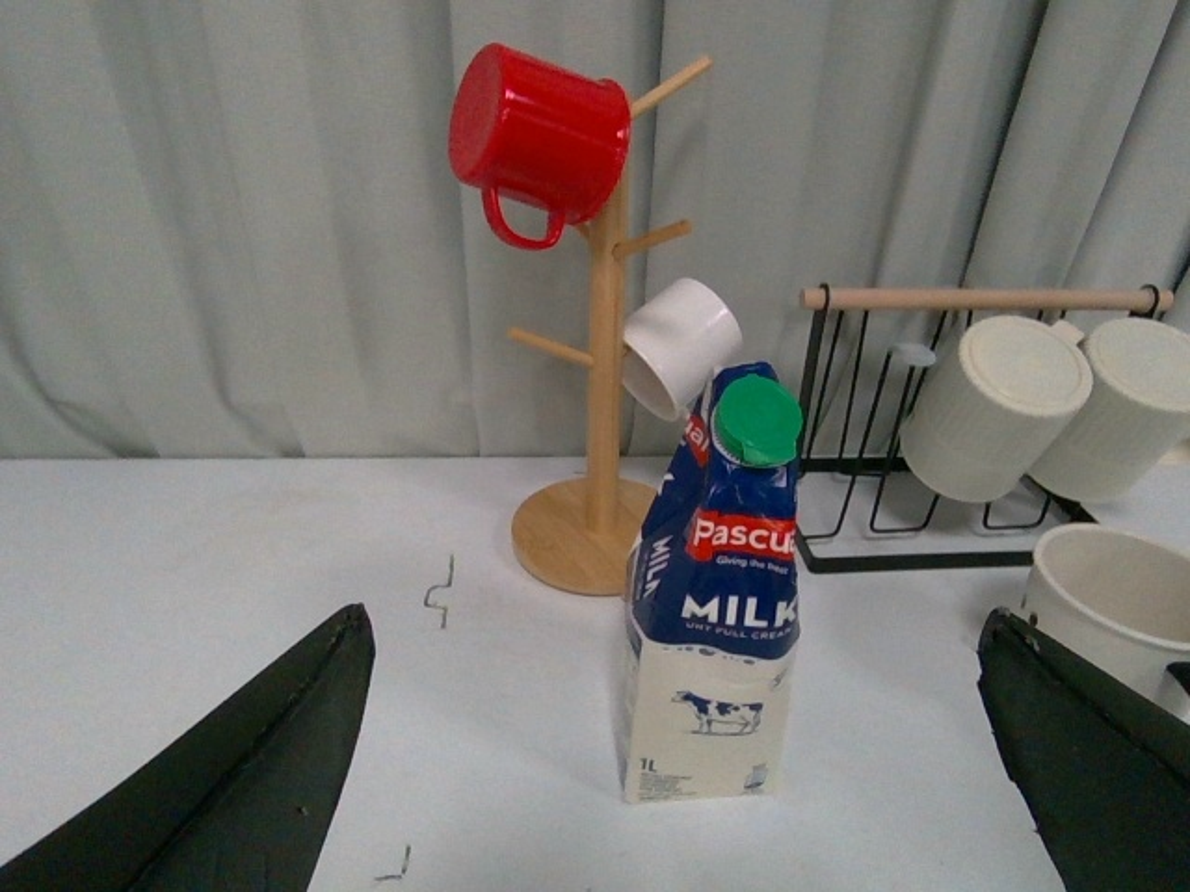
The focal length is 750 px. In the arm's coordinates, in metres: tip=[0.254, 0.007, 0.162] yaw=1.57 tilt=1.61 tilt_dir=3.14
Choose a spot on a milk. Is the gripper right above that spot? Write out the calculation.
Milk: at (716, 595)
Where the gripper would land: below the picture
Offset right in the picture ~ 0.041 m
Offset up in the picture ~ 0.139 m
Picture right, in the arm's axes = (cos(yaw), sin(yaw)) = (cos(1.57), sin(1.57)) = (0.001, 1.000)
Picture up, in the arm's axes = (-sin(yaw), cos(yaw)) = (-1.000, 0.001)
Move = offset right * picture right + offset up * picture up = 0.041 * (0.001, 1.000) + 0.139 * (-1.000, 0.001) = (-0.139, 0.041) m
Goal = tip + move = (0.254, 0.007) + (-0.139, 0.041) = (0.115, 0.048) m
Distance to move = sqrt((-0.139)**2 + 0.041**2) = 0.145 m
Lined up (within 0.02 m)? 0.145 >= 0.02, so no
